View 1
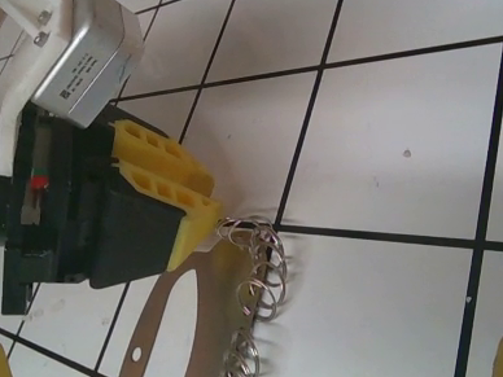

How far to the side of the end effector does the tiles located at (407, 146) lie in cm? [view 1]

7.7 right

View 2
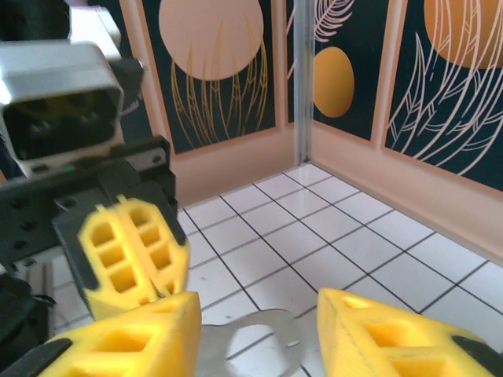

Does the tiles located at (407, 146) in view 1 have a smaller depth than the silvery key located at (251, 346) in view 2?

Yes.

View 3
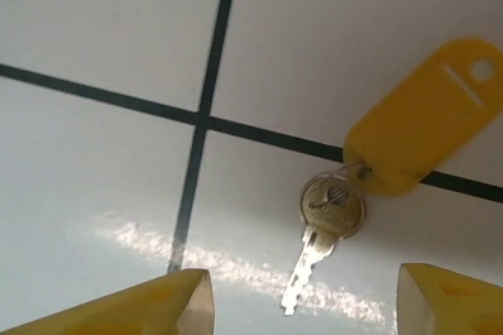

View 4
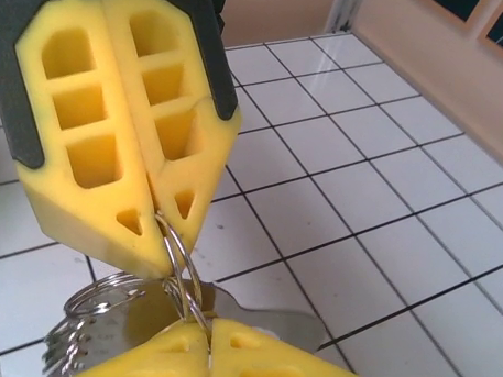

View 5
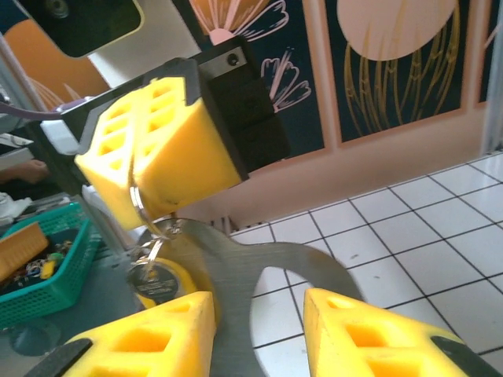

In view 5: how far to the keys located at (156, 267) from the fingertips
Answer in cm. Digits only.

3.5

